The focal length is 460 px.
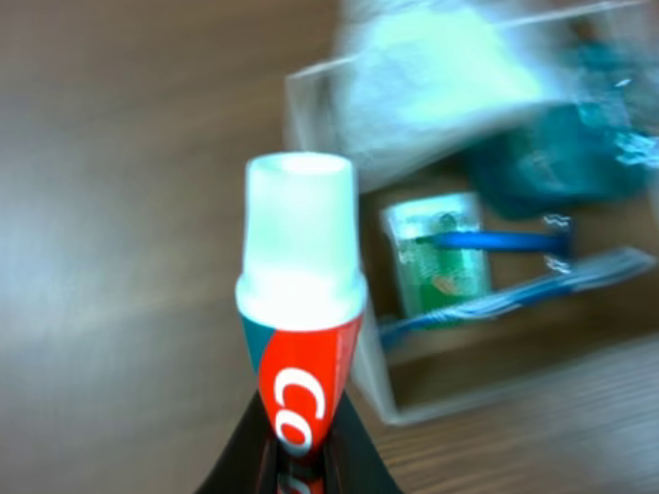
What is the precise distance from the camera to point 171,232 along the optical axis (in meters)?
0.325

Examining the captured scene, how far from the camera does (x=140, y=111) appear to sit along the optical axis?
328 mm

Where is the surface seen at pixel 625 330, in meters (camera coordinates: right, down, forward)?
(0.223, 0.063, 0.357)

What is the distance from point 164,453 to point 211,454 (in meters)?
0.032

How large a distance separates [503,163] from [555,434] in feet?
0.678

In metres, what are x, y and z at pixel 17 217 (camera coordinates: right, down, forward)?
(-0.221, -0.021, 0.314)

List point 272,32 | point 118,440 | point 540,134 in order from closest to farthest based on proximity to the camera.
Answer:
point 540,134 < point 118,440 < point 272,32

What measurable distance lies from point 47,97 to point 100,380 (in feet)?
0.677

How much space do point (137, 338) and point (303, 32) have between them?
0.254 meters

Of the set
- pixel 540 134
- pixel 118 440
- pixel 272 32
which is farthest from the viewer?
pixel 272 32

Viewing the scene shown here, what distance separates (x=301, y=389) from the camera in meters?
0.069

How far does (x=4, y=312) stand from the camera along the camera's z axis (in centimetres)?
30.9

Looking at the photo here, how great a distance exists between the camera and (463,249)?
0.321 meters

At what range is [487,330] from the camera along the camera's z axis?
1.133 ft

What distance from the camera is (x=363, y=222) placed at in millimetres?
335

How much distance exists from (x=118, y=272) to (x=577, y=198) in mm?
299

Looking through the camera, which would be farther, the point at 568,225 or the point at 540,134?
the point at 568,225

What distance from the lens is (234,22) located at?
33.9 centimetres

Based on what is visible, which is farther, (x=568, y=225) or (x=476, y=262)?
(x=568, y=225)

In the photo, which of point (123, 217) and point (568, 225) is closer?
point (123, 217)

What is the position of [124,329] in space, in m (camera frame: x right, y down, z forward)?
(-0.144, 0.058, 0.317)

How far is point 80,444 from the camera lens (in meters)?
0.309

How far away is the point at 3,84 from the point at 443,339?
0.368 meters
